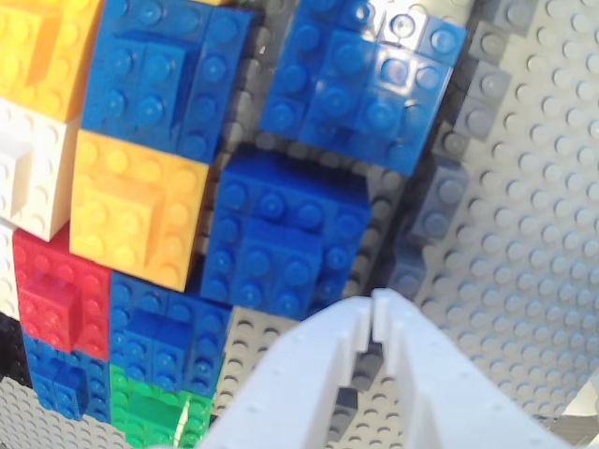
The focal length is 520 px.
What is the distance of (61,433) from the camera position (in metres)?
0.18

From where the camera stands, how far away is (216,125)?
99 mm

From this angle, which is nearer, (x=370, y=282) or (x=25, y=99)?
(x=25, y=99)

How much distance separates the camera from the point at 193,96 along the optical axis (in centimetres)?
9.6

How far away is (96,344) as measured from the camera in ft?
0.40

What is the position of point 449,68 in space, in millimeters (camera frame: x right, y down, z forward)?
(23, -26, 93)

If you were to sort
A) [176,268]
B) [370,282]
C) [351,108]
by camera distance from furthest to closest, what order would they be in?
[370,282] > [176,268] > [351,108]

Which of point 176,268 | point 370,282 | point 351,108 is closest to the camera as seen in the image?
point 351,108

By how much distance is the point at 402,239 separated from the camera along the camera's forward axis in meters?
0.12

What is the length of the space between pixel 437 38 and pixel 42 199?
0.311 ft

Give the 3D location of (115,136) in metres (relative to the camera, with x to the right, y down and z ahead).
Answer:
(-0.045, -0.015, 0.099)

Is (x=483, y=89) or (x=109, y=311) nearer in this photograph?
(x=483, y=89)

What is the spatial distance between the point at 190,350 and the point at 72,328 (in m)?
0.03

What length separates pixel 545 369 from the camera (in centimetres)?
15.0

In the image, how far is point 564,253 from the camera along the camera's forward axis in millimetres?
132

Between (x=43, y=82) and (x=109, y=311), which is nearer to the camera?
(x=43, y=82)

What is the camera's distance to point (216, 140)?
0.10 metres

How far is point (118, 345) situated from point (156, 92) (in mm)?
72

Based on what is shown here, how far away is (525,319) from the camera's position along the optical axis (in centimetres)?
14.1

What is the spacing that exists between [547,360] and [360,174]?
0.293 ft

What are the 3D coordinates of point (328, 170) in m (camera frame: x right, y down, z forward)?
(0.000, -0.008, 0.122)

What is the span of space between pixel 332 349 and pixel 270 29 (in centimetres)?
7.1
